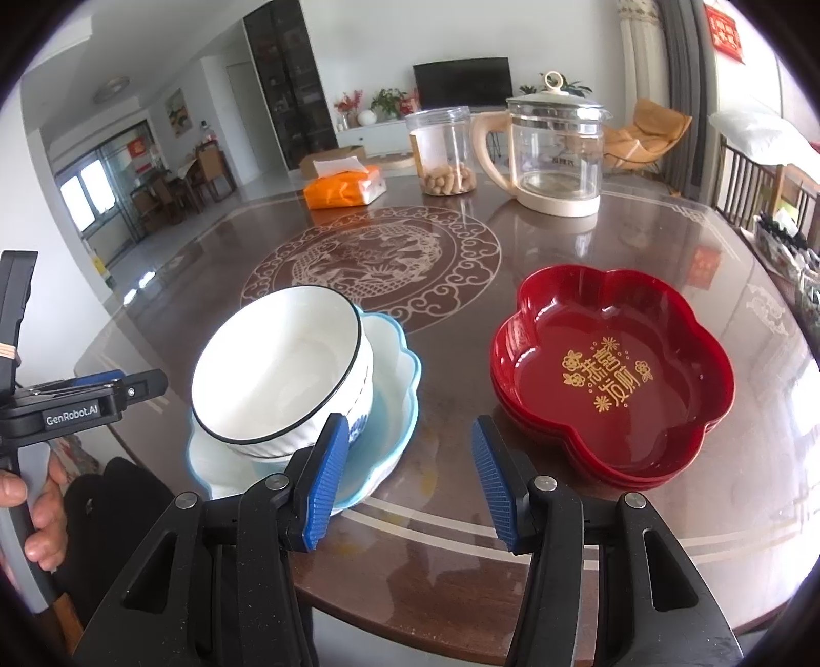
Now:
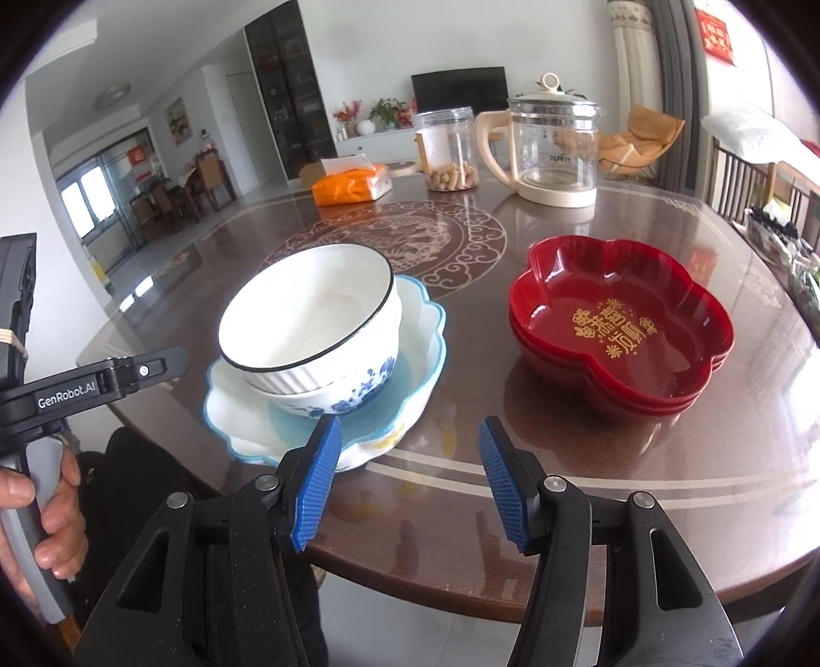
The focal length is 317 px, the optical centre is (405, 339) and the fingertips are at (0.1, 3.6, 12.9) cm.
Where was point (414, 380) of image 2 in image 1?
[390, 428]
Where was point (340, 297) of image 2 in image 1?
[312, 342]
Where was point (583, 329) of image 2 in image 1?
[572, 376]
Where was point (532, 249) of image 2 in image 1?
[522, 284]
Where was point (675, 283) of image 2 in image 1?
[677, 322]
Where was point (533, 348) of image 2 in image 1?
[513, 412]
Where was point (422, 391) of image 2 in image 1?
[396, 447]
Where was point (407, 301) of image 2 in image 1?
[384, 345]
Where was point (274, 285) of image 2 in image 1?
[248, 326]
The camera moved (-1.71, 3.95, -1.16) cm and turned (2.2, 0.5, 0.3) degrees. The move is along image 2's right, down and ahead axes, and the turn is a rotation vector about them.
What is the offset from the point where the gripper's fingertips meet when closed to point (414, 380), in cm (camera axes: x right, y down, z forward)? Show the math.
In image 1: (390, 428)
Lens distortion: small
Corrected for the turn = (390, 428) rotated by (-2.2, -0.5, -0.3) degrees = (388, 441)
Parallax in y = 441 - 380 = 61 px
Pixels from centre = 441 - 339 = 102 px
Depth = (focal length * move down - pixels from centre * move ahead) / parallax = (317 * 3.95 - 102 * (-1.16)) / 61 = (1252.15 - (-118.32)) / 61 = 1370.47 / 61 = 22.5 cm
Right of the camera = (x - centre x) * depth / focal length = (414 - 405) * 22.5 / 317 = 0.6 cm
Down from the camera = (y - centre y) * depth / focal length = (380 - 339) * 22.5 / 317 = 2.9 cm
From the fingertips = (right, down, depth) - fingertips = (0.6, 2.9, 22.5) - (0.1, 3.6, 12.9) = (0.5, -0.7, 9.6) cm
Between the fingers? no
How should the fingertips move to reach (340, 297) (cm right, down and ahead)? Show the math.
In image 1: (312, 342)
Lens distortion: small
Corrected for the turn = (312, 342) rotated by (-2.2, -0.5, -0.3) degrees = (309, 355)
Parallax in y = 355 - 297 = 58 px
Pixels from centre = 355 - 339 = 16 px
Depth = (focal length * move down - pixels from centre * move ahead) / parallax = (317 * 3.95 - 16 * (-1.16)) / 58 = (1252.15 - (-18.56)) / 58 = 1270.71 / 58 = 21.9 cm
Right of the camera = (x - centre x) * depth / focal length = (340 - 405) * 21.9 / 317 = -4.5 cm
Down from the camera = (y - centre y) * depth / focal length = (297 - 339) * 21.9 / 317 = -2.9 cm
From the fingertips = (right, down, depth) - fingertips = (-4.5, -2.9, 21.9) - (0.1, 3.6, 12.9) = (-4.6, -6.5, 9.0) cm
Between the fingers? no
